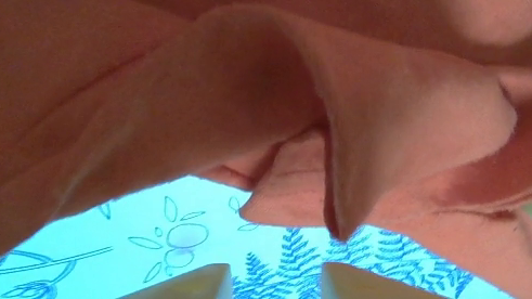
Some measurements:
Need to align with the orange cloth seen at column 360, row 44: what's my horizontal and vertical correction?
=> Right by 0.016 metres, up by 0.050 metres
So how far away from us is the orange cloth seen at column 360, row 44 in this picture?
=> Roughly 0.084 metres
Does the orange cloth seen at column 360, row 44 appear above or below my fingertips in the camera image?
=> Above
